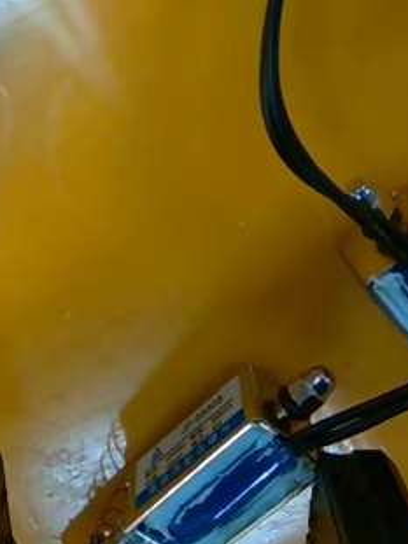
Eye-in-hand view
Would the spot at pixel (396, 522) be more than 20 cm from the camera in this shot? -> no
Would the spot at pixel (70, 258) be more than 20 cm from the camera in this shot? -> no
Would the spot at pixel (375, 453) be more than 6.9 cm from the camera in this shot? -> yes
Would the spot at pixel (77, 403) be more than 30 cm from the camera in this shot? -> no
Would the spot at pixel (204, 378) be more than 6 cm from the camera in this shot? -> yes
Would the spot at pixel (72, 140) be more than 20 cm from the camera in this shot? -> no
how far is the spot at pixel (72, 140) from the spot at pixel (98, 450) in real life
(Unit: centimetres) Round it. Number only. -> 5
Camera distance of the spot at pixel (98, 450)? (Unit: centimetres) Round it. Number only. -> 12
